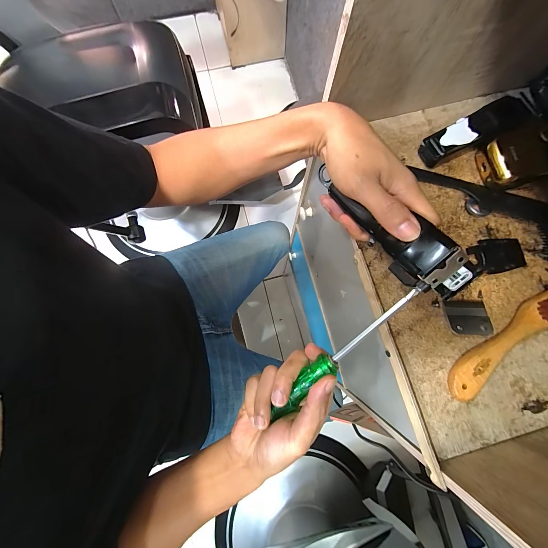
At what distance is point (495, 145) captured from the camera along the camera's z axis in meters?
0.29

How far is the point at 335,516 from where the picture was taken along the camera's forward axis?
858 millimetres

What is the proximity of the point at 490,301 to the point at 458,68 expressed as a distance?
25.3cm

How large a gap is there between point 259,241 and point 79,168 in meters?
0.45

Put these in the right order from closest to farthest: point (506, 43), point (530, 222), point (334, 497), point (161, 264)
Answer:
point (506, 43) → point (530, 222) → point (161, 264) → point (334, 497)

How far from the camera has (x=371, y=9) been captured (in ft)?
0.64

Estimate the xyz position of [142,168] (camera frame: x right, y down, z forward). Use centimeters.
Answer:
(-16.8, -13.4, 33.0)

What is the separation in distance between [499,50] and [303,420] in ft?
1.37

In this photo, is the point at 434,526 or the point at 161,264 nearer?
the point at 161,264

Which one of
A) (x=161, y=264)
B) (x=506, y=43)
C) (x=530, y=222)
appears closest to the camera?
(x=506, y=43)

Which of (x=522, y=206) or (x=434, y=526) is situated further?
(x=434, y=526)

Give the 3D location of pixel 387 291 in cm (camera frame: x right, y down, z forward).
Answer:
(12.6, 2.0, 28.6)

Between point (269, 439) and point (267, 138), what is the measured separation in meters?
0.30

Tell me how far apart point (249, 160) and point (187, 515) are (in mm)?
409

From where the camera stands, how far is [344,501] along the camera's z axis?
2.950ft

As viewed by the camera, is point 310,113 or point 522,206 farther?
point 522,206

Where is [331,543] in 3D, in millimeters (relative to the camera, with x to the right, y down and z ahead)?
(128, 604, 582)

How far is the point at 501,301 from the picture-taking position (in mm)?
285

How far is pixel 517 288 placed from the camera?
0.29 m

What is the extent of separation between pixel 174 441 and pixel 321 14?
1314mm

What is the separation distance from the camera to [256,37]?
1272 millimetres

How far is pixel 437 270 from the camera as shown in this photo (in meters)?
0.21

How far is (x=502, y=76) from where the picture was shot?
304 mm
